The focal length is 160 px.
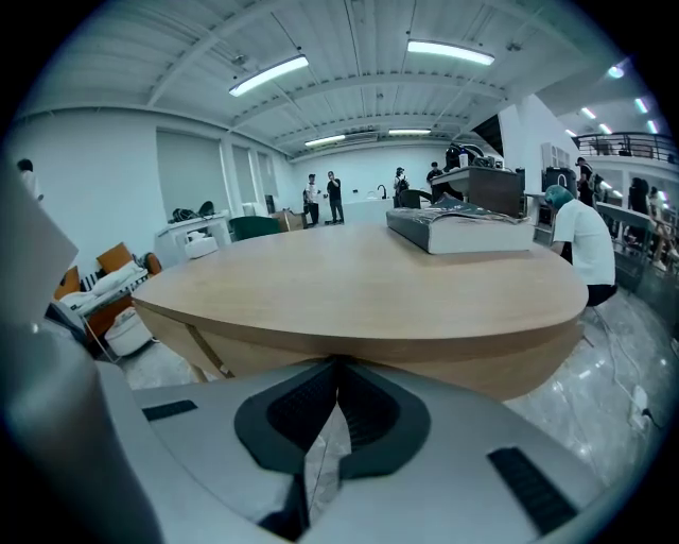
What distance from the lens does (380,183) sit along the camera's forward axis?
4658mm

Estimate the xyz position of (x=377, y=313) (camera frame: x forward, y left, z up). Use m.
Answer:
(0.088, -0.021, -0.021)

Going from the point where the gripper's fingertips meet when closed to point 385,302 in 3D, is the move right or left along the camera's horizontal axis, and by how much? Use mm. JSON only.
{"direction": "right", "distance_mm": 36}

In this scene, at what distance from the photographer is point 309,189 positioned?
449.6cm

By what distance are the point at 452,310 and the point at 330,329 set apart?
0.070m

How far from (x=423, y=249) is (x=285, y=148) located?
5.874m

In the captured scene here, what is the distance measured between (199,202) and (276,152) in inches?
124.77

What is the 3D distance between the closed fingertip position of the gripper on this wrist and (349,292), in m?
0.044

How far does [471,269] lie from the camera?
11.8 cm

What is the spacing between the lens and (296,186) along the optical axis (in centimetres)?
506.4

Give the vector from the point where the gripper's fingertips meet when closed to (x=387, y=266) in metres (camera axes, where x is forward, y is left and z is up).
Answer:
(0.043, -0.053, 0.063)

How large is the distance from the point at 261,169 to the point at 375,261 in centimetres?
508.6

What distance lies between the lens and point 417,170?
433.3cm

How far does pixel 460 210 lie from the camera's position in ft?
0.840

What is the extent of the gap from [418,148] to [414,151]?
19.9cm

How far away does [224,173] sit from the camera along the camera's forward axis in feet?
8.491

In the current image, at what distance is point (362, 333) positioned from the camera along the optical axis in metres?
0.076

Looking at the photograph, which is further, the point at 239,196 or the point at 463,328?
the point at 239,196

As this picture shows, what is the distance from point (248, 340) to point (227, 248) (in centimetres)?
53.5

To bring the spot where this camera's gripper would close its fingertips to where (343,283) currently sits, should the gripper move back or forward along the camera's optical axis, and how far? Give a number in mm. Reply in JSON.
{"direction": "forward", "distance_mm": 23}

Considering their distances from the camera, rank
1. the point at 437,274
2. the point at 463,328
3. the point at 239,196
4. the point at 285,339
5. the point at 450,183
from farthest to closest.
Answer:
the point at 239,196 → the point at 450,183 → the point at 437,274 → the point at 285,339 → the point at 463,328

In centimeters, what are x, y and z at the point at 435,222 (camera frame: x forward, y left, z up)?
(14.7, -9.9, 5.6)

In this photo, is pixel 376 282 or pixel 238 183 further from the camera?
pixel 238 183

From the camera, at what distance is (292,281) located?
0.485 ft

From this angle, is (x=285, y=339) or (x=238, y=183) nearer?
(x=285, y=339)

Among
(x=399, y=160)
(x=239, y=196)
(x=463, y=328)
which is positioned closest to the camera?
(x=463, y=328)

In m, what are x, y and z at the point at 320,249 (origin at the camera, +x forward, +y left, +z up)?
(0.247, 0.029, 0.043)
